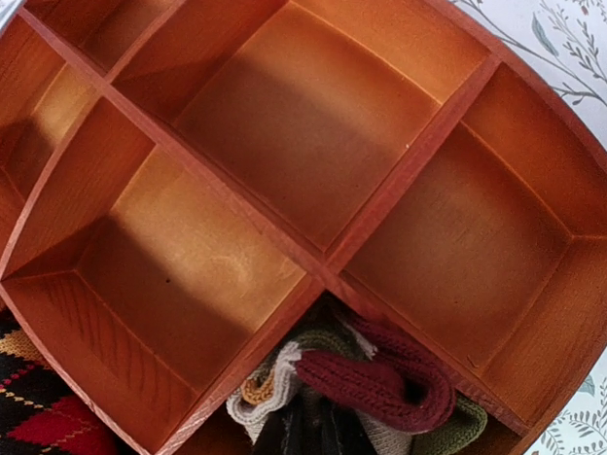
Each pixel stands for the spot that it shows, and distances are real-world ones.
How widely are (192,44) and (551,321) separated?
0.170m

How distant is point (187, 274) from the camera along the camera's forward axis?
12.6 cm

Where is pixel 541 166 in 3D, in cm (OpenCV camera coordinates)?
(9.0, -2.3, 10.2)

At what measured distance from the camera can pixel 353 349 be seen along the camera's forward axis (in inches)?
3.09

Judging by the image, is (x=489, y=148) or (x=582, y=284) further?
(x=489, y=148)

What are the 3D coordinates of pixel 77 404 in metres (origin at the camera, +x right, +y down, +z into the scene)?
(-0.083, 0.065, 0.090)

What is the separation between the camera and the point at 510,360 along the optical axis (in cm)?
10.7

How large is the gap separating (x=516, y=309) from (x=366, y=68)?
119mm

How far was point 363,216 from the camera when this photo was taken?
79 mm

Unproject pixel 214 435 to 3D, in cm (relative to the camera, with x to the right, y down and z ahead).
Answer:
(-3.5, 8.1, 10.9)

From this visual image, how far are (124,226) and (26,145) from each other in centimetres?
8.6

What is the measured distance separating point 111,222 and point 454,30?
150 millimetres

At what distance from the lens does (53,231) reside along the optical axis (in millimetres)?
101

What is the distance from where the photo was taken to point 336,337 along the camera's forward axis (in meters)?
0.078

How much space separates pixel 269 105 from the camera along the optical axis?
125 millimetres

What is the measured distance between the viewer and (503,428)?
0.273 ft

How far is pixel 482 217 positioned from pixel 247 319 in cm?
10.2

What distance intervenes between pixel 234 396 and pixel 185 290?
0.189 feet

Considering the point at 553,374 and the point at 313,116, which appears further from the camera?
the point at 313,116

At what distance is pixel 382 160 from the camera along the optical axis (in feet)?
0.401

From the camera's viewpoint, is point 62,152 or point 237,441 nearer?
point 62,152
